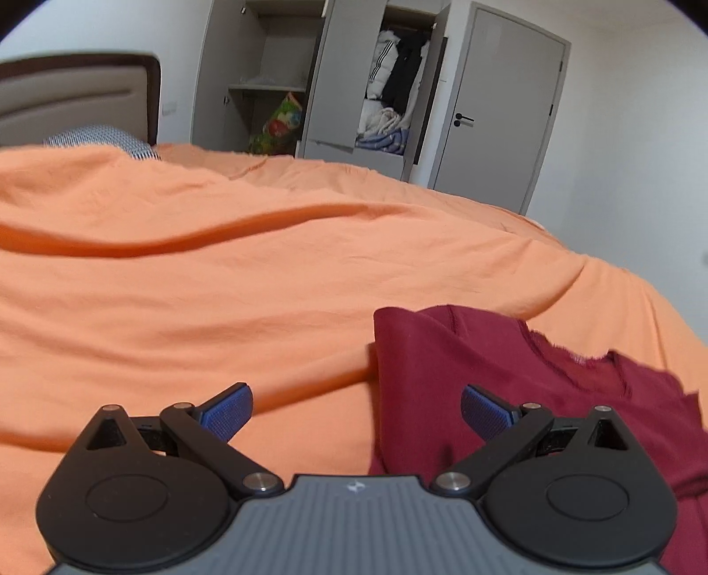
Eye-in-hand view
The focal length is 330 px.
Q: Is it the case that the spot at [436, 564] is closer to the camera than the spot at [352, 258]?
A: Yes
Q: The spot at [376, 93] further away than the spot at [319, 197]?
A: Yes
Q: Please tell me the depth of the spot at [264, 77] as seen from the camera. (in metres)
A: 2.638 m
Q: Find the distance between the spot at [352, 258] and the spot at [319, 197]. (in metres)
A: 0.158 m
